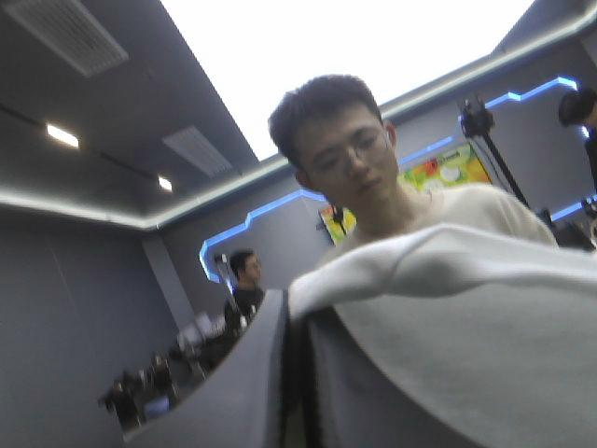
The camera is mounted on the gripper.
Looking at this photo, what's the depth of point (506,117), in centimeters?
487.0 centimeters
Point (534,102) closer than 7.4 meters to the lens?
yes
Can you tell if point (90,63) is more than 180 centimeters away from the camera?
yes
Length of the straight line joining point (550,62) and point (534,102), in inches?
18.4 inches
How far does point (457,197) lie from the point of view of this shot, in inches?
34.0 inches
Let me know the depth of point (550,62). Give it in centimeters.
486.8 centimeters
